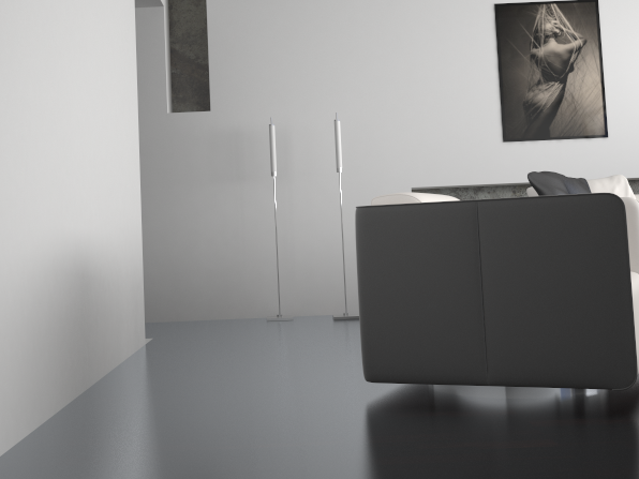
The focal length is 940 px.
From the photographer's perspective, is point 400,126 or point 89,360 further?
point 400,126

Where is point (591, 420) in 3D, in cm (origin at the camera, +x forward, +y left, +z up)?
(281, -78, -52)

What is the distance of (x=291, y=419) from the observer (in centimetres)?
298

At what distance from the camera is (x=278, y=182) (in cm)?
671

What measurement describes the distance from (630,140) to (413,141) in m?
1.55

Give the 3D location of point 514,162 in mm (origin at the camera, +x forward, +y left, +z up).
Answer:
(6768, -1381, 553)

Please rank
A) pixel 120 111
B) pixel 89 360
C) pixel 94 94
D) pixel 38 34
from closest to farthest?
1. pixel 38 34
2. pixel 89 360
3. pixel 94 94
4. pixel 120 111

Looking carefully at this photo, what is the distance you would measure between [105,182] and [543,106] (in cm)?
367

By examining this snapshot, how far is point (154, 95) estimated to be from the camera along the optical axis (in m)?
6.67

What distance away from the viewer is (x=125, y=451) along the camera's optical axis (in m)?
2.61

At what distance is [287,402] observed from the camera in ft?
10.8

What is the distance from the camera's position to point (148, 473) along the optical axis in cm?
236

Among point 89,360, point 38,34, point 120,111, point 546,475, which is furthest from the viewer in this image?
point 120,111

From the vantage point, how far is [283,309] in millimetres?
6712

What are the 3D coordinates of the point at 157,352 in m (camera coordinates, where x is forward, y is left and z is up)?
(4.90, 0.84, -0.58)

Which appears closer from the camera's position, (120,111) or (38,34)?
(38,34)

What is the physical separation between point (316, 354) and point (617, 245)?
6.22 feet

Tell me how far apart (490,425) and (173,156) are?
4.33 m

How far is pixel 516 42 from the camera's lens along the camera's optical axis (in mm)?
6761

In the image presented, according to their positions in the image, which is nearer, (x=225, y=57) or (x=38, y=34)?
(x=38, y=34)

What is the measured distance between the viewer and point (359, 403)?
127 inches

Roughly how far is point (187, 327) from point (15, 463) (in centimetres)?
370

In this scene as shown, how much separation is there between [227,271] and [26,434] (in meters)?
3.86
